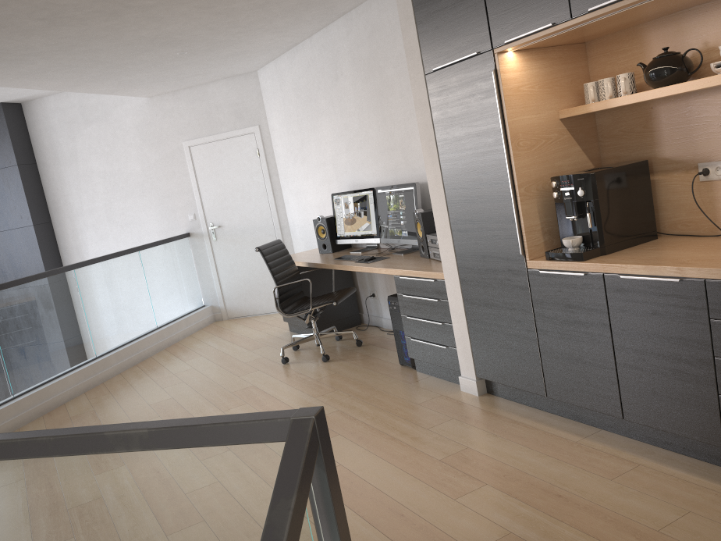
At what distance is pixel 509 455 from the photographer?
3.28 metres

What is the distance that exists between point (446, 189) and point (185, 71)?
154 inches

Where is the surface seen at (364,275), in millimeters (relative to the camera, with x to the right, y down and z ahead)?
(33, 44, 6461)

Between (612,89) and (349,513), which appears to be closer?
(349,513)

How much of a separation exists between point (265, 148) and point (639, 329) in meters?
5.50

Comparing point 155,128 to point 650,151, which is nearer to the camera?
point 650,151

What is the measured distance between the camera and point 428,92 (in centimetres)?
388

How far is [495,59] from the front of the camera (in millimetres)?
3346

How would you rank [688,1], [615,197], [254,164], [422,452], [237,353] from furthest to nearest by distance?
[254,164]
[237,353]
[422,452]
[615,197]
[688,1]

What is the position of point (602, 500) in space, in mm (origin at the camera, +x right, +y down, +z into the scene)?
(960, 912, 2727)

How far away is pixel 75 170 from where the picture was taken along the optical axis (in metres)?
8.47

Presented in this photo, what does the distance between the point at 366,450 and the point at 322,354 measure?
1.94 m

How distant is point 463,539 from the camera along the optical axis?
8.68ft

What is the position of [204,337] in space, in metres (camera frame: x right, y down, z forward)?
(-1.67, 0.72, 7.46)

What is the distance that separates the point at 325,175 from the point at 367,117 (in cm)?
109

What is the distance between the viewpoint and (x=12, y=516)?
1670mm

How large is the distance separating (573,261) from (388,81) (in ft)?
8.69

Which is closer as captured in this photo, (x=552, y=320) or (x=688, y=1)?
(x=688, y=1)

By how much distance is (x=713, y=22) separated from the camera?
296cm

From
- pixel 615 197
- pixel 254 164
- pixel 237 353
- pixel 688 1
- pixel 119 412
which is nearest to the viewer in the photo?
pixel 688 1

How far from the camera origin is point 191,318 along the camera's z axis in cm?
785

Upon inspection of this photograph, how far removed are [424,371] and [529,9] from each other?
2518 millimetres

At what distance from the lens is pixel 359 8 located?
5.45 metres
